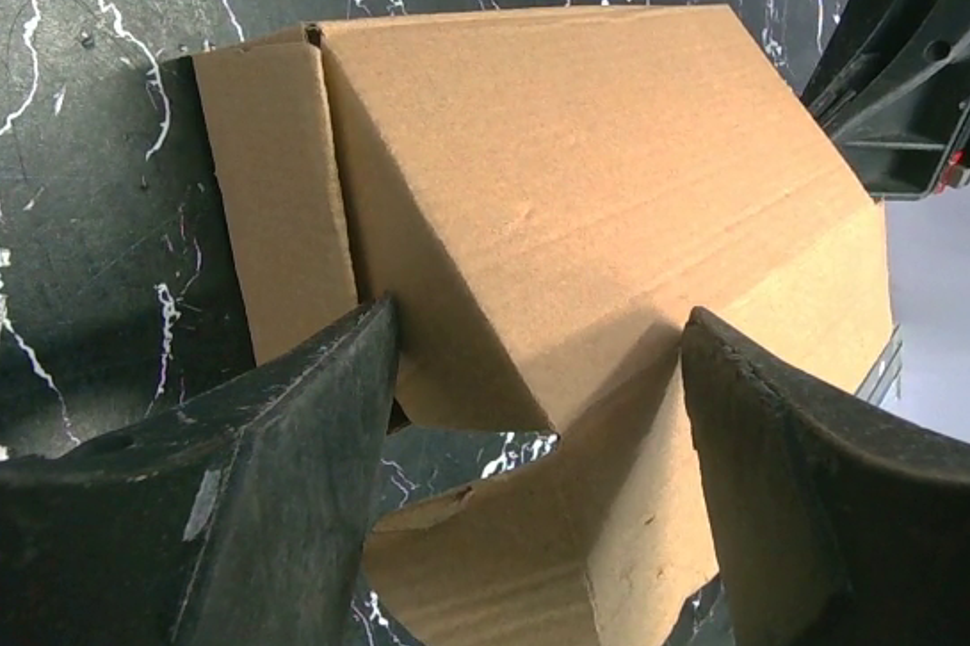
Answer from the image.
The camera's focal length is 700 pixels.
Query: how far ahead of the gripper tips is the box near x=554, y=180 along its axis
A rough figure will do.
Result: Roughly 2 cm.
